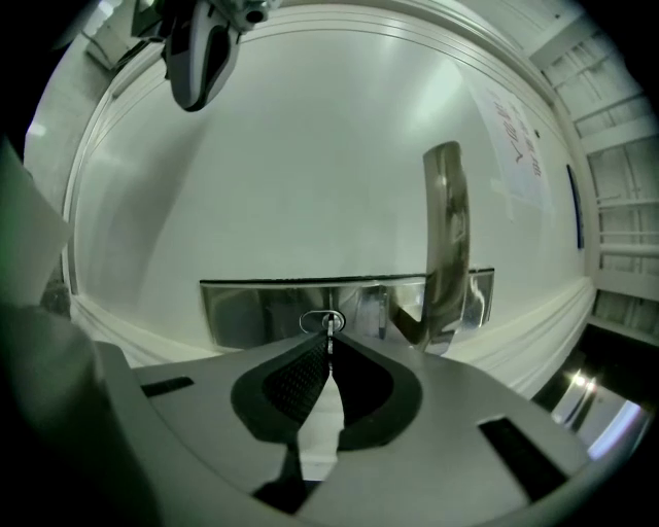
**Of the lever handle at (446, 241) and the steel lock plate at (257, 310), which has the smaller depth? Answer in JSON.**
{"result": "lever handle"}

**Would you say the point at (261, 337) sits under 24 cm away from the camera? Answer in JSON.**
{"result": true}

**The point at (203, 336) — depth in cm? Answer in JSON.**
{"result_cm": 14}

